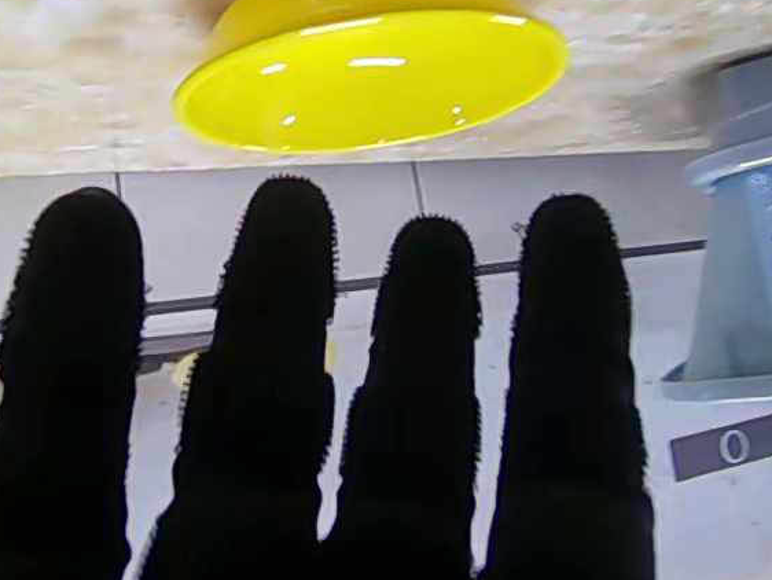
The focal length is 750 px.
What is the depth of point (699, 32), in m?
0.409
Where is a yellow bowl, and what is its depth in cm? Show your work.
Position in the image: (364, 18)
Edge pixels: (193, 73), (538, 21)
Apparent size = √((538 − 193)² + (73 − 21)²) = 349 px
Real size ≈ 11.2 cm
Distance from the camera = focal length × real size ÷ apparent size = 750 × 11.2 ÷ 349 = 24.1 cm
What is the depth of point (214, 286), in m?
0.526
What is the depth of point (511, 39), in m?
0.272
